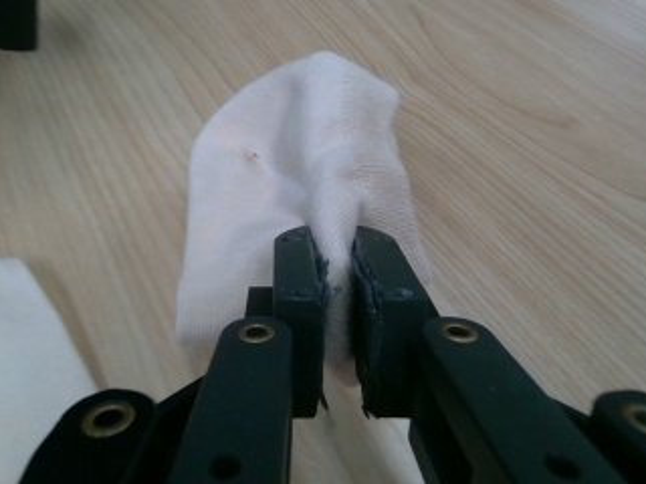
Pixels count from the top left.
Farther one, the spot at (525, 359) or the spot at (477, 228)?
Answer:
Farther: the spot at (477, 228)
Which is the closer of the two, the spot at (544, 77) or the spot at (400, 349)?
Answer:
Pretty sure it's the spot at (400, 349).
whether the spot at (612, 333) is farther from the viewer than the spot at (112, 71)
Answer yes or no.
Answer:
No
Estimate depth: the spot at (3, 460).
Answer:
It's 11.4cm away.
